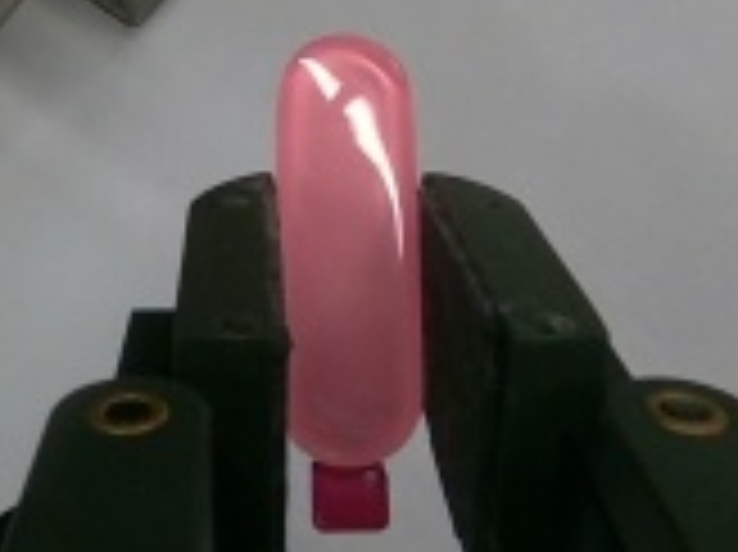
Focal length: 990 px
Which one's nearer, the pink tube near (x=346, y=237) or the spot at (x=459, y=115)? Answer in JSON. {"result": "pink tube near (x=346, y=237)"}
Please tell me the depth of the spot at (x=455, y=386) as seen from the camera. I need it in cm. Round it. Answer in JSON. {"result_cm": 9}
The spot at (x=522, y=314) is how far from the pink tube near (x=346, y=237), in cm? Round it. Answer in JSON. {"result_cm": 2}
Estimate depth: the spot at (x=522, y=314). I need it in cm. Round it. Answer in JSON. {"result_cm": 8}
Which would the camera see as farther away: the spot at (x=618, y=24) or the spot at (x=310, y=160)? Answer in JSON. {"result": "spot at (x=618, y=24)"}
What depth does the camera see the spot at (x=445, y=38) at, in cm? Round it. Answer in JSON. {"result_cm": 20}
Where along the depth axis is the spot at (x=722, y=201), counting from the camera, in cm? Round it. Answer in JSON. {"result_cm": 19}
